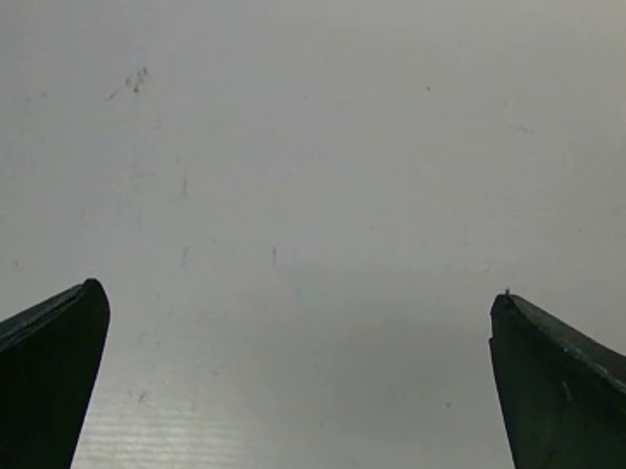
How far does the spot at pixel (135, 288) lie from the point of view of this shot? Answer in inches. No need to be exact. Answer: 19 in from the camera.
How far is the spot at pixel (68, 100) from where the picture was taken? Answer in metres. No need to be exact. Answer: Looks like 0.53 m.
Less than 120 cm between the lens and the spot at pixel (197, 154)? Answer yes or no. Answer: yes
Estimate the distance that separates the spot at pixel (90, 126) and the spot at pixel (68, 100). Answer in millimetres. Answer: approx 31 mm
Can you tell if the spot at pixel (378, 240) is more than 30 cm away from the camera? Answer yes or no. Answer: yes
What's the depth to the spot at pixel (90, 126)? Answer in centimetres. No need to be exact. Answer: I'd estimate 53 cm.
